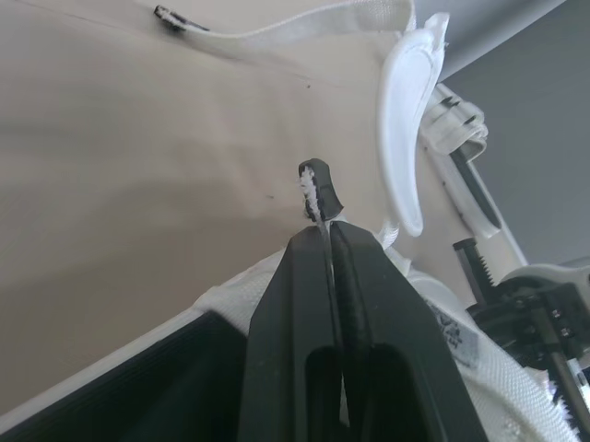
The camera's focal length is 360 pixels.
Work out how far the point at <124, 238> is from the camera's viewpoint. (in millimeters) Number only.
116
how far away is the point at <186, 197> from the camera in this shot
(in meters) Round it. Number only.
0.14
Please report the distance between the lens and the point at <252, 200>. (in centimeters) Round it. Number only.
17
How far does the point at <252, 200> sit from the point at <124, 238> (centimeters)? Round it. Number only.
7
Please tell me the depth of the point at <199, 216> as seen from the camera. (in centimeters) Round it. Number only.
14
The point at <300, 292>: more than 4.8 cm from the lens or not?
Yes
